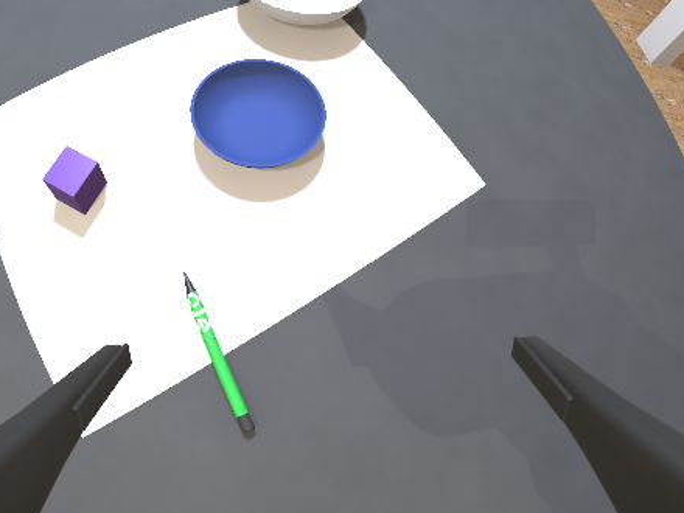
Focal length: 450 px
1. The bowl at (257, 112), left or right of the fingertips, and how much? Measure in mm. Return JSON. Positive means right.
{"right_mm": -54}
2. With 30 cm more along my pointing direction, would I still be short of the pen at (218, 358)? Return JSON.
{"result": false}
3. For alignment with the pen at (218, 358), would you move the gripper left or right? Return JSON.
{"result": "left"}
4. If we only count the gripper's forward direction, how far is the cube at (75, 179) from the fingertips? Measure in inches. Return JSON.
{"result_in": 7.7}
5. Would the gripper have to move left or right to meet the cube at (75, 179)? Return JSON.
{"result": "left"}
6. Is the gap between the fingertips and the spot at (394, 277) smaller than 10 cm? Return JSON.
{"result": false}
